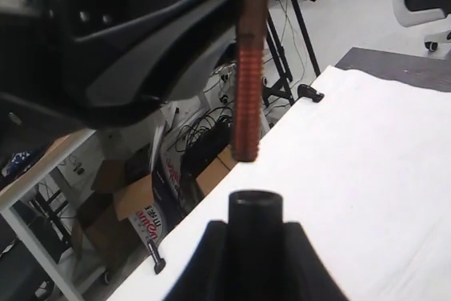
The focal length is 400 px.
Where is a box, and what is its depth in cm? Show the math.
Location: (113, 238)
Endpoints: (81, 206), (120, 266)
Apparent size = sqrt((120 - 81)^2 + (266 - 206)^2) = 72 px
Real size: about 26.6 cm
Distance = focal length * real size / apparent size = 400 * 26.6 / 72 = 147.8 cm
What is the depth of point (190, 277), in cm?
9.3
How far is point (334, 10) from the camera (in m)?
3.06
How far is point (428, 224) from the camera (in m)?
0.43
